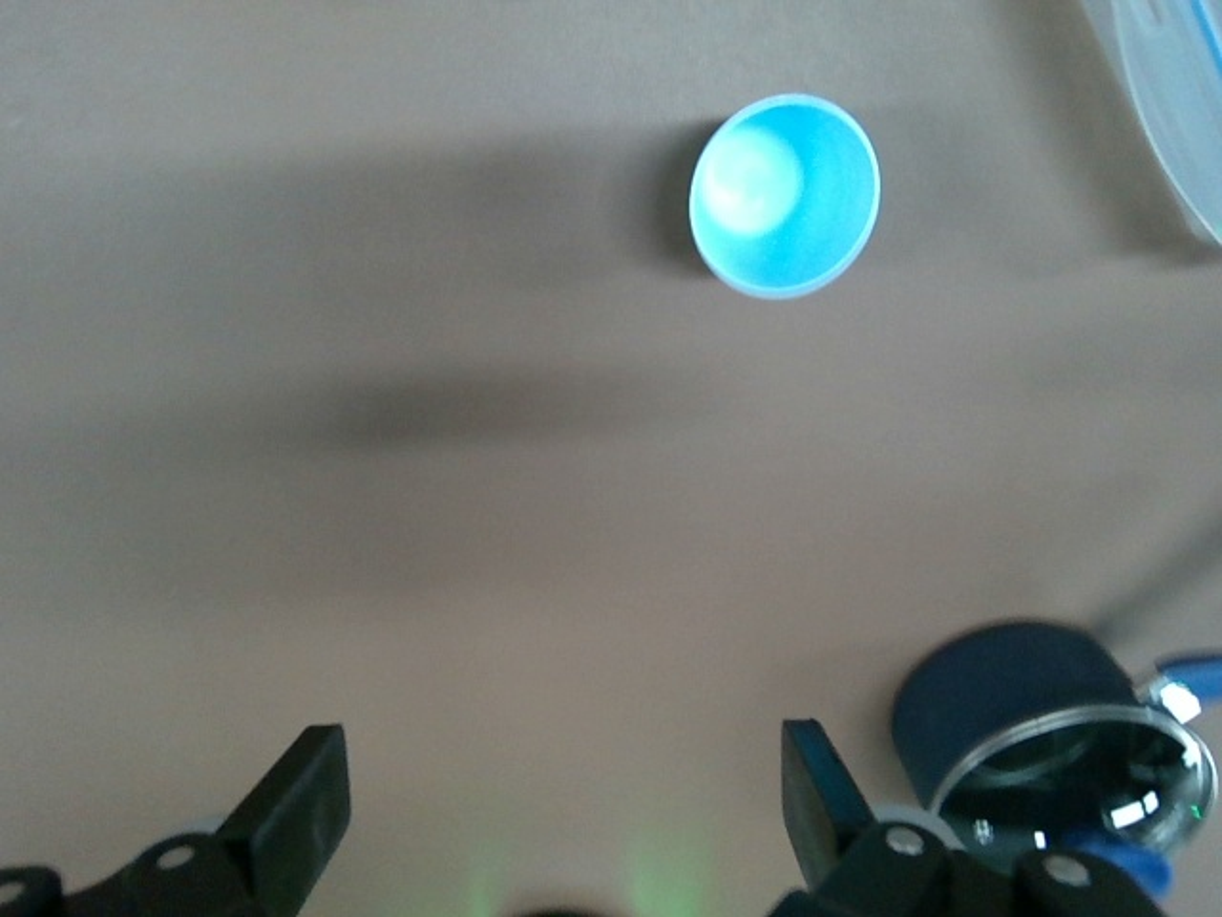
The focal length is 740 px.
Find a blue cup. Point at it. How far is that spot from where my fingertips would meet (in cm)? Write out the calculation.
Where the fingertips would meet: at (567, 730), depth ~ 16.4 cm
Blue cup: at (783, 209), depth ~ 35.5 cm
Forward = object depth - fingertip depth = 35.5 - 16.4 = 19.1 cm
Right of the fingertips ~ 9.2 cm
Down from the fingertips ~ -18.1 cm
Straight-line distance = sqrt(forward**2 + right**2 + down**2) = sqrt(19.1**2 + 9.2**2 + (-18.1)**2) = 27.9 cm
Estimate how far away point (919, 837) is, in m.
0.10
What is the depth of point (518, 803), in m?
0.55
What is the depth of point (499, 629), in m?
0.48
